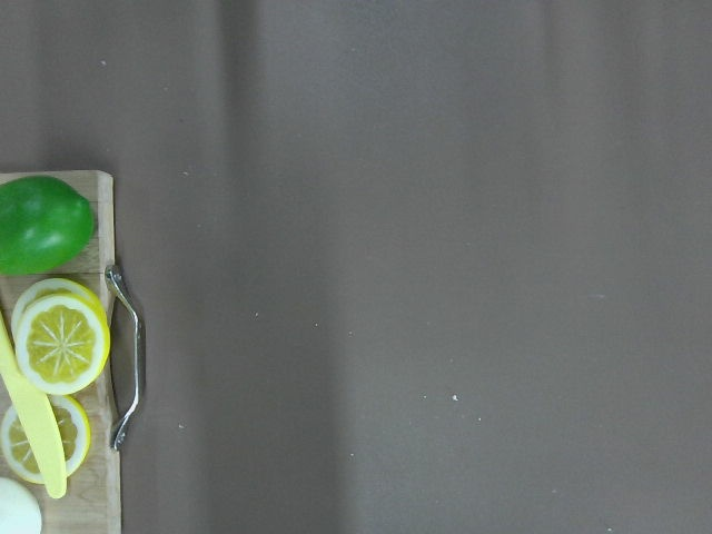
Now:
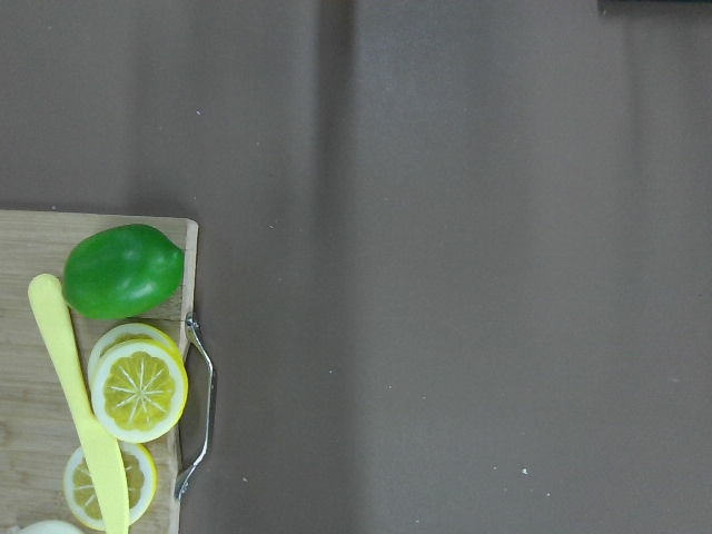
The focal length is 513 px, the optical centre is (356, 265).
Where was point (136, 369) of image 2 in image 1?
[56, 323]
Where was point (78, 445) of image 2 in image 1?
[10, 403]
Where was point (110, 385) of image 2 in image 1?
[33, 340]
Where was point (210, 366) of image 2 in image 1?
[135, 317]
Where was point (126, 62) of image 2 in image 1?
[25, 15]
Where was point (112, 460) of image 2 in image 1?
[43, 414]
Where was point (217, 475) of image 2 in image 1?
[154, 424]
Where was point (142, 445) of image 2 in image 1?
[72, 398]
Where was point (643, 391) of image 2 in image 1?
[570, 310]
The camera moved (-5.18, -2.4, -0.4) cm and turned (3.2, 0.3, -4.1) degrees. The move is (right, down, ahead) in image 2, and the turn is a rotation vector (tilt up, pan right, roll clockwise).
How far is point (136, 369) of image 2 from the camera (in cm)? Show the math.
Match in image 1: (56, 323)
Lens distortion: small
Without the rotation = (56, 323) rotated by (-3.2, -0.3, 4.1) degrees = (46, 330)
Disparity in x = 46 - 136 = -90 px
Pixels from centre = 46 - 356 = -310 px
Depth = (focal length * move right - pixels from centre * move ahead) / disparity = (513 * (-5.18) - (-310) * (-0.4)) / (-90) = (-2657.34 - 124) / (-90) = -2781.34 / (-90) = 30.9 cm
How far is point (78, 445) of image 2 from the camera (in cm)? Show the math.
Match in image 1: (10, 403)
Lens distortion: small
Without the rotation = (10, 403) rotated by (-3.2, -0.3, 4.1) degrees = (-10, 409)
Disparity in x = -10 - 78 = -88 px
Pixels from centre = -10 - 356 = -366 px
Depth = (focal length * move right - pixels from centre * move ahead) / disparity = (513 * (-5.18) - (-366) * (-0.4)) / (-88) = (-2657.34 - 146.4) / (-88) = -2803.74 / (-88) = 31.9 cm
